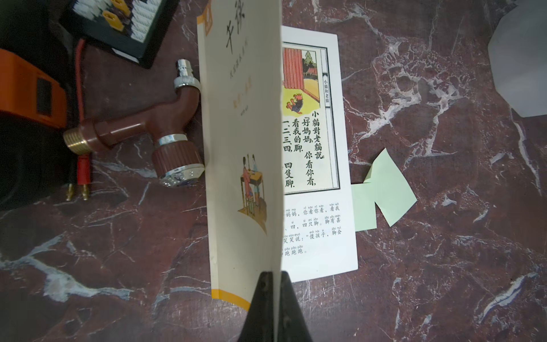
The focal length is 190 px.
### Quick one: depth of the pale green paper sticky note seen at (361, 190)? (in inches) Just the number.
9.0

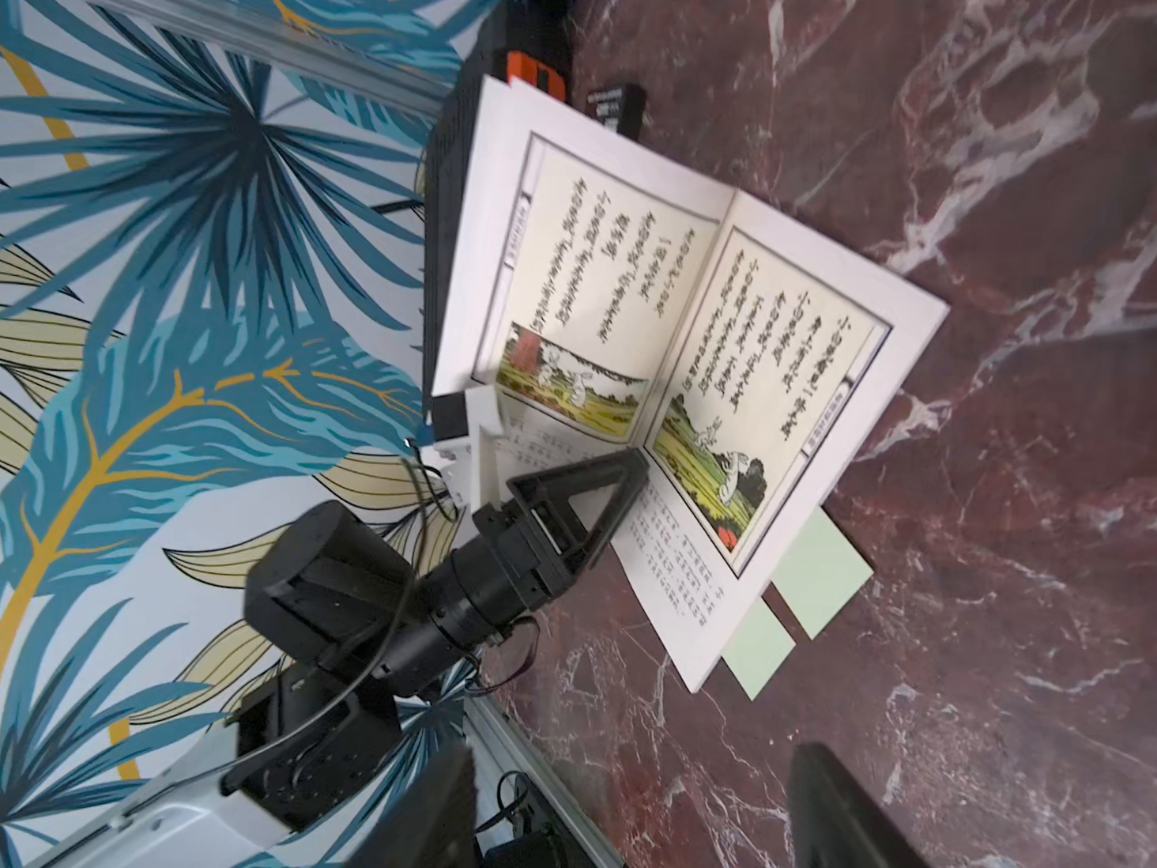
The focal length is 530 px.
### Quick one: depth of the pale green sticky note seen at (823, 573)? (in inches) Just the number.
10.9

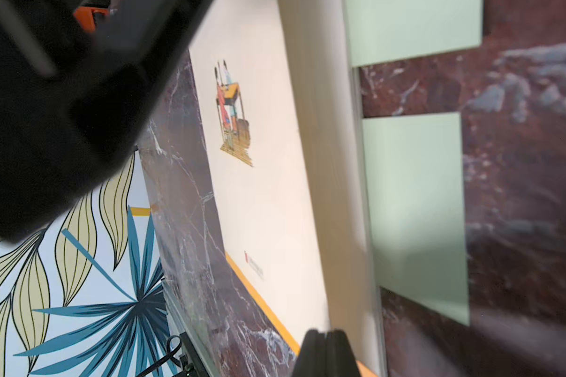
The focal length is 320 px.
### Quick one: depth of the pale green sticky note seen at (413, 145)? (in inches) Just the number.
3.3

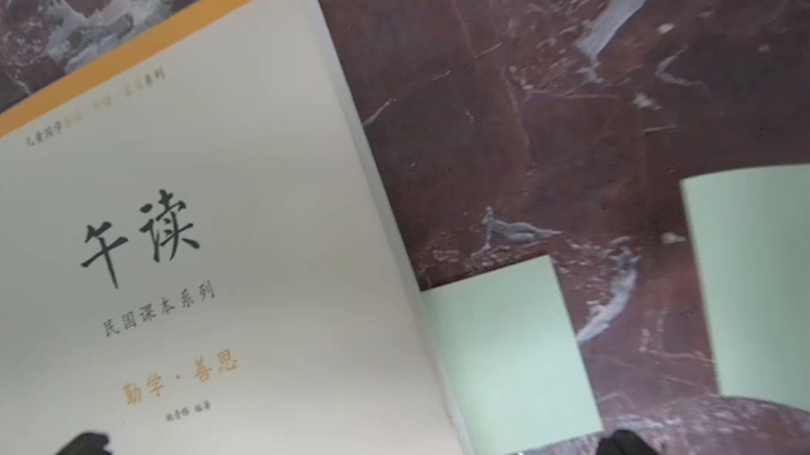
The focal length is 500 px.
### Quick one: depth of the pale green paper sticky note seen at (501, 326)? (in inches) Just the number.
6.2

